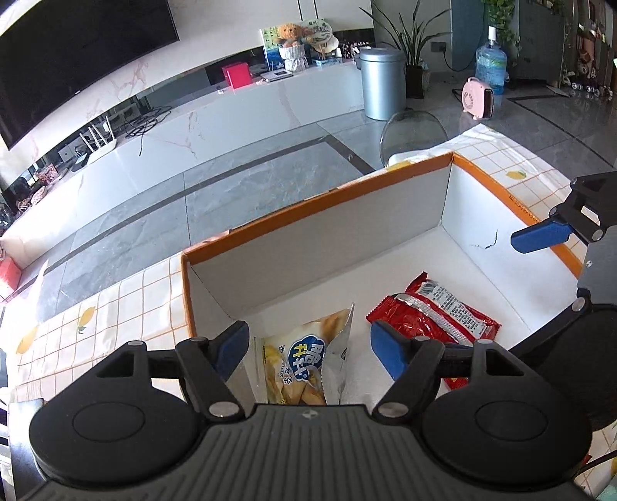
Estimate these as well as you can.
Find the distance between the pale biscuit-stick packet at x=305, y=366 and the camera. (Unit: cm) 20.3 centimeters
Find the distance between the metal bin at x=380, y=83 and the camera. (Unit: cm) 126.0 centimeters
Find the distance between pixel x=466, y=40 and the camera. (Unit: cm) 159.3 centimeters
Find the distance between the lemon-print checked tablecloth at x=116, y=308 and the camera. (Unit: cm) 34.7 centimeters
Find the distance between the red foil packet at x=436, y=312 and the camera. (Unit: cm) 25.1 centimeters
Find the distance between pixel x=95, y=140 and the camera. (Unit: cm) 116.8 centimeters
